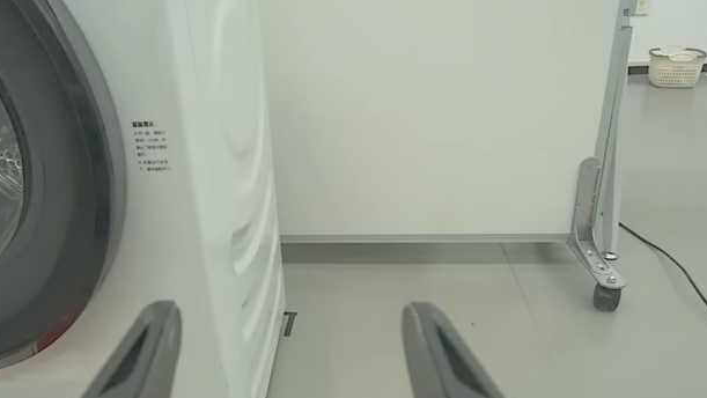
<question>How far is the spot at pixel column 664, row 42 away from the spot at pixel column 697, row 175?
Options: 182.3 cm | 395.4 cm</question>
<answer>182.3 cm</answer>
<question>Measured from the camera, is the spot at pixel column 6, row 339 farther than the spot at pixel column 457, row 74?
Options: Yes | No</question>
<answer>No</answer>
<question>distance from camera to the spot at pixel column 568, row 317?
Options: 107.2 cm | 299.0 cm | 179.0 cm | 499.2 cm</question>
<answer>107.2 cm</answer>
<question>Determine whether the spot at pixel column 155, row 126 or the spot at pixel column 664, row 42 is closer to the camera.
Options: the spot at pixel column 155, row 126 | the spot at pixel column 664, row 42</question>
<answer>the spot at pixel column 155, row 126</answer>
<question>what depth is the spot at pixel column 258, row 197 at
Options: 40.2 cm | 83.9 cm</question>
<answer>83.9 cm</answer>
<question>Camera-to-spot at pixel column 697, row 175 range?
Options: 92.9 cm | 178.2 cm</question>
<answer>178.2 cm</answer>
